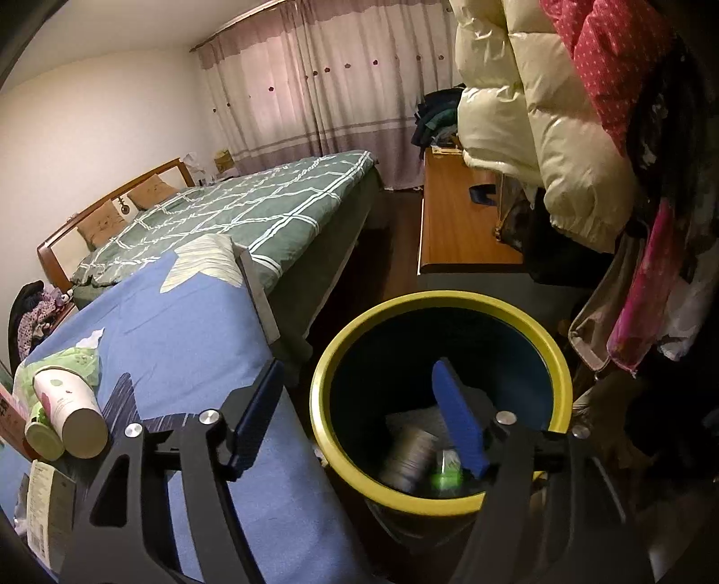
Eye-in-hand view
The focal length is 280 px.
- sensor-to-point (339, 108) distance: 2.45 meters.
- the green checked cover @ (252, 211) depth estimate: 1.21 meters.
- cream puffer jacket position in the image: (540, 134)
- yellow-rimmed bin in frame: Yes.
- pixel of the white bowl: Not found.
